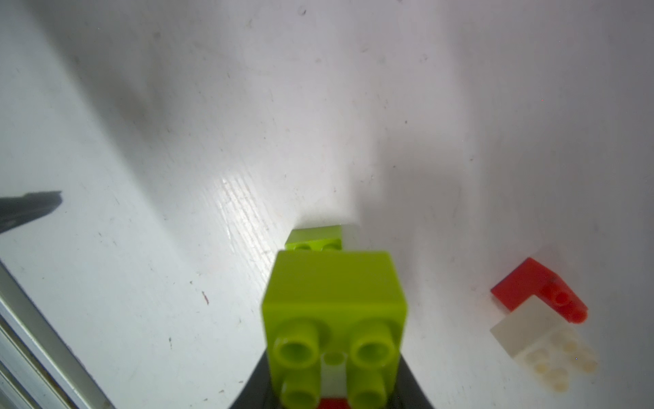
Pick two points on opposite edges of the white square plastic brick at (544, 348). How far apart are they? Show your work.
Physical span ≈ 2.9 cm
Opposite edges: (523, 366), (571, 326)
Apparent span = sqrt((571 - 523)^2 + (366 - 326)^2) = 62 px
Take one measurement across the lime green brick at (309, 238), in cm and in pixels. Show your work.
Physical span ≈ 3.2 cm
Opposite edges: (287, 239), (341, 237)
Apparent span = sqrt((341 - 287)^2 + (239 - 237)^2) = 54 px
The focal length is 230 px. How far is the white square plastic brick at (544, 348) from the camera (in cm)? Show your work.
Depth = focal length * physical span / apparent span = 230 * 2.9 / 62 = 10.8 cm
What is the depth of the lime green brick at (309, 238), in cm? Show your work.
Depth = focal length * physical span / apparent span = 230 * 3.2 / 54 = 13.6 cm
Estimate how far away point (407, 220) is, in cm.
13.9
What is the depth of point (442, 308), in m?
0.154
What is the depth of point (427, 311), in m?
0.155
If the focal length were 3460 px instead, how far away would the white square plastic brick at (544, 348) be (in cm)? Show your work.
Depth = focal length * physical span / apparent span = 3460 * 2.9 / 62 = 161.8 cm
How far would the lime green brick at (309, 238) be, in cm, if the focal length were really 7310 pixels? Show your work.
Depth = focal length * physical span / apparent span = 7310 * 3.2 / 54 = 433.2 cm
